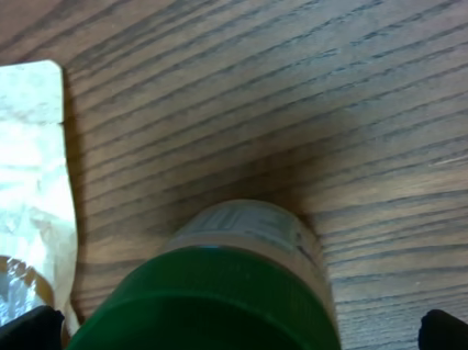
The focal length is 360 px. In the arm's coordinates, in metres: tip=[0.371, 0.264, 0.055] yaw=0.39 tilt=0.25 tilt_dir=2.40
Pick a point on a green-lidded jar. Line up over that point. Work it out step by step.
Green-lidded jar: pixel (212, 324)
Going straight down, the gripper lands at: (264, 249)
Gap right in the image ≈ -0.004 m
Gap up in the image ≈ 0.016 m, ignoring height (the point only appears below the landing spot because of the viewpoint)
Image right, in the arm's axes = (cos(yaw), sin(yaw)) = (cos(0.39), sin(0.39)) = (0.925, 0.380)
Image up, in the arm's axes = (-sin(yaw), cos(yaw)) = (-0.380, 0.925)
Move = gap right * image right + gap up * image up = -0.004 * (0.925, 0.380) + 0.016 * (-0.380, 0.925) = (-0.010, 0.013) m
Target = tip + move = (0.371, 0.264) + (-0.010, 0.013) = (0.361, 0.277) m
Length of the move = sqrt((-0.010)^2 + 0.013^2) = 0.016 m
Lined up before moving (within 0.02 m)? 0.016 < 0.02, so yes
